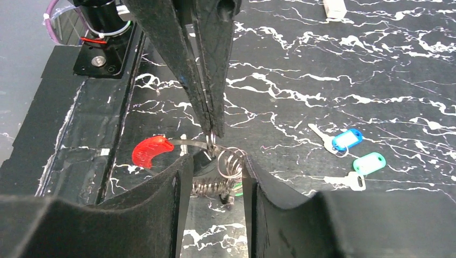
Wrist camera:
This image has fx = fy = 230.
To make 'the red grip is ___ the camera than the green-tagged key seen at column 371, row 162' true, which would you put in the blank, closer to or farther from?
closer to
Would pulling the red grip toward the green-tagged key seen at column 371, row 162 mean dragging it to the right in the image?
yes
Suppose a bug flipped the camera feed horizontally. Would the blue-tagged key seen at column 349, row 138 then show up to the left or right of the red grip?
left
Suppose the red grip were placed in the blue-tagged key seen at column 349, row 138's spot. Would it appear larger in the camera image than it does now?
no
